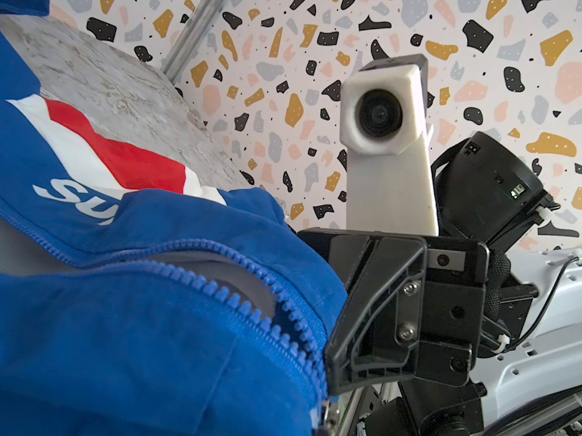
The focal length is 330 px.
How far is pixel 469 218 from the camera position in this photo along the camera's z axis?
220mm

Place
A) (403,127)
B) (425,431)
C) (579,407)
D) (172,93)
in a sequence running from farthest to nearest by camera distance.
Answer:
(172,93) → (579,407) → (425,431) → (403,127)

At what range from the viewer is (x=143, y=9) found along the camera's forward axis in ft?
2.320

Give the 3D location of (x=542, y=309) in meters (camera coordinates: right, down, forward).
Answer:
(0.220, 0.075, 0.275)

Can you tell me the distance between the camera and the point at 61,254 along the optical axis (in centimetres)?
20.6

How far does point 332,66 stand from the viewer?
73.0 cm

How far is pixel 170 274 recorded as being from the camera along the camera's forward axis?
0.091 m

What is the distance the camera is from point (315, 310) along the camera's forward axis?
9.9cm

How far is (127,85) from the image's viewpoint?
0.600 metres

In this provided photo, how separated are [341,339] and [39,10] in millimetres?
440

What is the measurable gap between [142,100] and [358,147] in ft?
1.796

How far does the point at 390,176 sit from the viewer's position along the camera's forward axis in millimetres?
173

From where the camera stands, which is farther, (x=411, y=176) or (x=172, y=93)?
(x=172, y=93)

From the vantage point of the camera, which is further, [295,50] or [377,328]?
[295,50]

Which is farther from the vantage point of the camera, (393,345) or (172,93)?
(172,93)

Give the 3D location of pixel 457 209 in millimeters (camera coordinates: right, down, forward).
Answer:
(113, -4, 224)

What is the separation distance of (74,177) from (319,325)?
250mm

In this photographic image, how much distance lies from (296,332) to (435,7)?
29.58 inches

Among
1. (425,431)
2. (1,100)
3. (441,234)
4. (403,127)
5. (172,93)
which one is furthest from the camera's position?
(172,93)

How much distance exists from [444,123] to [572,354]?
1.535 ft

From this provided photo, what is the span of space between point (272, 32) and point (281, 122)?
0.174 m

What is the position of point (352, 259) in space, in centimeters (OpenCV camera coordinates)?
(2.9, 1.9, 15.2)

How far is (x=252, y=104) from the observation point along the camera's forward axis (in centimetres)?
78.8
